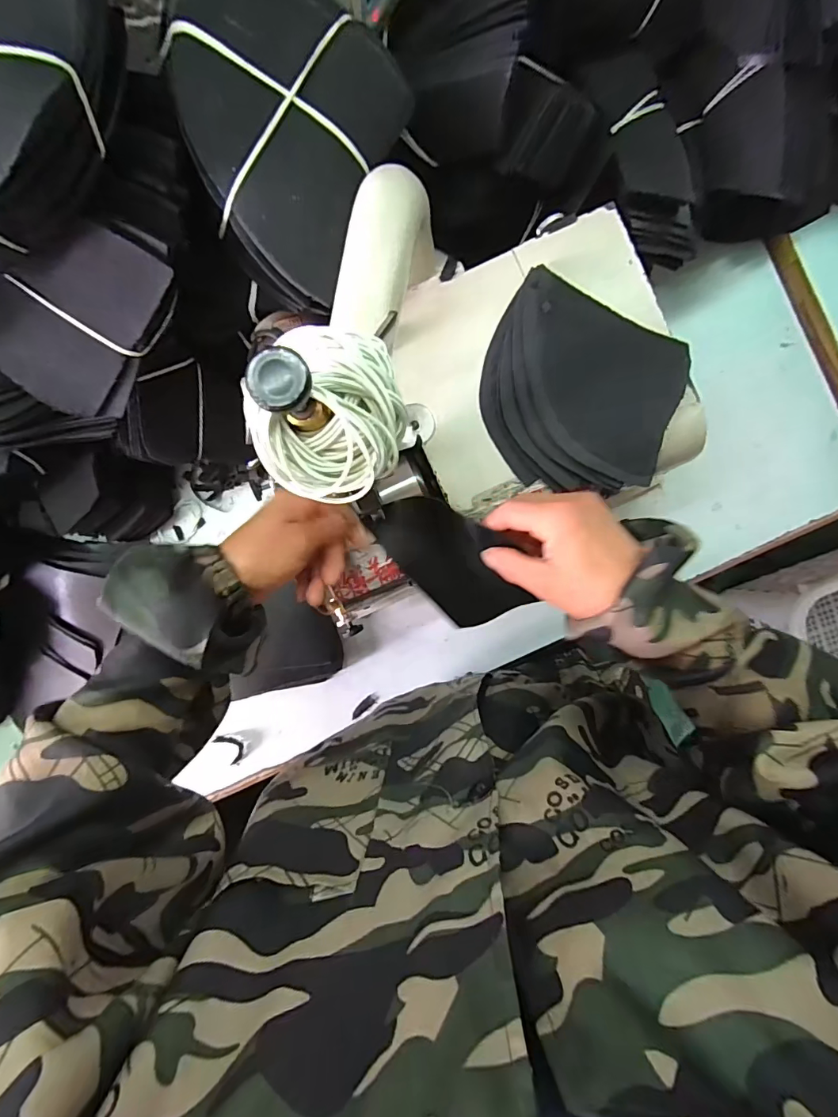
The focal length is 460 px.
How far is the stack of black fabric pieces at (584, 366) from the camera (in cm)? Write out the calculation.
Endpoints: (486, 353), (661, 449)
Actual span ≈ 16.0 cm
Span in pixels = √((661 - 486)² + (449 - 353)²) = 200 px
Distance from the camera = focal length · actual span / span in pixels = 460 · 16.0 / 200 = 36.8 cm
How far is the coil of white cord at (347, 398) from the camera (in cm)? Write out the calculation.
Endpoints: (325, 326), (325, 503)
Actual span ≈ 7.6 cm
Span in pixels = 503 - 326 = 177 px
Distance from the camera = focal length · actual span / span in pixels = 460 · 7.6 / 177 = 19.8 cm
